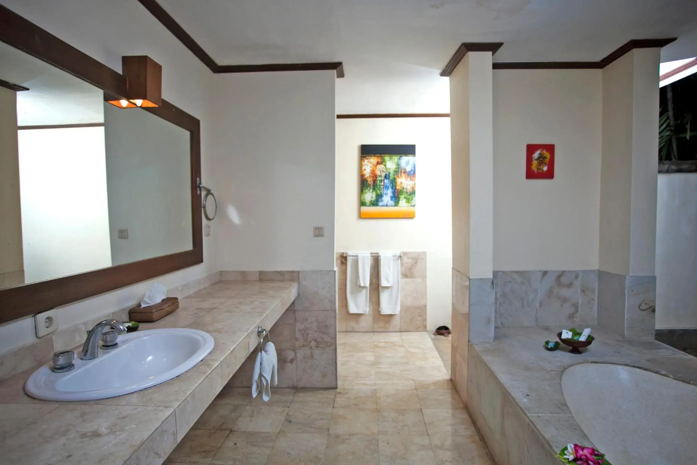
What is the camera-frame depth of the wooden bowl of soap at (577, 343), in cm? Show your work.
Edges: (556, 335), (594, 338)
Real size across the view ≈ 23.1 cm
Apparent size = √((594 - 556)² + (338 - 335)²) = 38 px
Focal length ≈ 350 px
Depth = focal length · real size / apparent size = 350 · 23.1 / 38 = 212.8 cm
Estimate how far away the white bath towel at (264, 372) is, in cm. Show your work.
Edges: (268, 341), (264, 401)
Real size across the view ≈ 31.2 cm
Apparent size = √((268 - 264)² + (401 - 341)²) = 60 px
Depth = focal length · real size / apparent size = 350 · 31.2 / 60 = 182.0 cm
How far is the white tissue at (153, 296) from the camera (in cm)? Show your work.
Edges: (140, 306), (164, 287)
Real size across the view ≈ 15.2 cm
Apparent size = √((164 - 140)² + (306 - 287)²) = 31 px
Depth = focal length · real size / apparent size = 350 · 15.2 / 31 = 171.6 cm
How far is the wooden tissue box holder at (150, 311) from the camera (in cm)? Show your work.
Edges: (128, 317), (179, 304)
Real size across the view ≈ 24.4 cm
Apparent size = √((179 - 128)² + (317 - 304)²) = 53 px
Depth = focal length · real size / apparent size = 350 · 24.4 / 53 = 161.1 cm
